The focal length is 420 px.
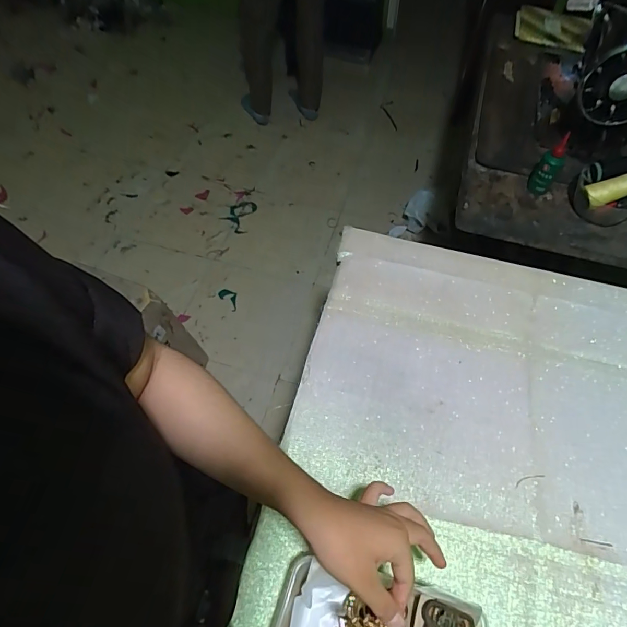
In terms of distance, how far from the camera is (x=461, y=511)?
483mm

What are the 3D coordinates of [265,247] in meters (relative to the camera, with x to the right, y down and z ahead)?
(-0.179, -0.255, 1.653)

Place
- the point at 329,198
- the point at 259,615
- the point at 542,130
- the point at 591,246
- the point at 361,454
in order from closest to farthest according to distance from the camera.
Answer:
the point at 259,615
the point at 361,454
the point at 591,246
the point at 542,130
the point at 329,198

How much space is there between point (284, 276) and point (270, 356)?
1.073 feet

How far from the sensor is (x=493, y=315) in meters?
0.624

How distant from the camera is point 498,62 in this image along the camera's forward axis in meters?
0.957

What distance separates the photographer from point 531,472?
50.1 centimetres

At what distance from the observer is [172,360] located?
37.3cm

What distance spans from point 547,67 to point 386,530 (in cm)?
103.2

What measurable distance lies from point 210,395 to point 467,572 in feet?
1.168

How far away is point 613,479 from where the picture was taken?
0.492 meters

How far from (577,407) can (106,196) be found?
1.829 m

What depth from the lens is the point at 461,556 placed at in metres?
0.460

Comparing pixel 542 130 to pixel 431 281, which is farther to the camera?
pixel 542 130

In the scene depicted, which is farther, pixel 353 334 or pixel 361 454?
pixel 353 334

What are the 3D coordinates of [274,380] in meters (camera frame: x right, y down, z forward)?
(-0.121, 0.220, 1.372)

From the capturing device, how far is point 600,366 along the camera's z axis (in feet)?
1.881

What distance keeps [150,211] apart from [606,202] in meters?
1.558

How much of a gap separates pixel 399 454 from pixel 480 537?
0.132 metres

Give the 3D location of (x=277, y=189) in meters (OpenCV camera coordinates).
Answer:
(-0.146, -0.527, 1.804)

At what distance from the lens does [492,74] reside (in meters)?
0.938

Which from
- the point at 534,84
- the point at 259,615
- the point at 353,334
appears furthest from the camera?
the point at 534,84
